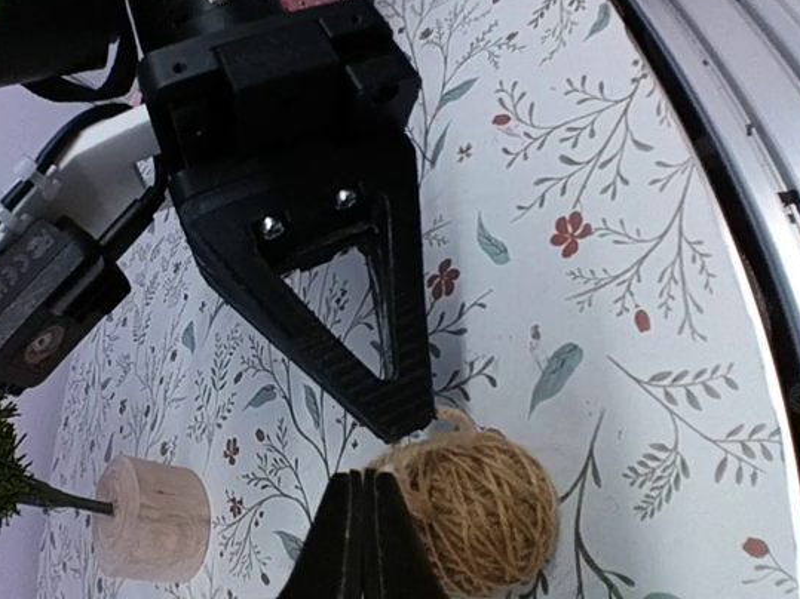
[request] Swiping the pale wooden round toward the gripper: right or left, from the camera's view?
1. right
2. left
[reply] 1
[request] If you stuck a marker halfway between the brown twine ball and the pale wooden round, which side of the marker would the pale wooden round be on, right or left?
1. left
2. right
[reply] 1
